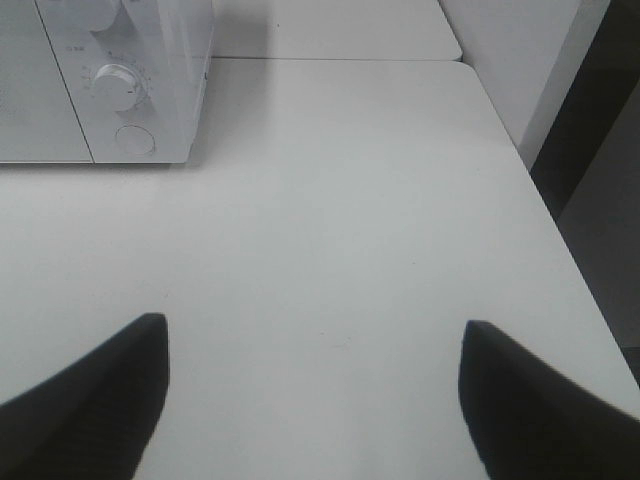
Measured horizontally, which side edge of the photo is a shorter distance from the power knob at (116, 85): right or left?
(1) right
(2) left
2
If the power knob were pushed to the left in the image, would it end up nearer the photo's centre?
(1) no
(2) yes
1
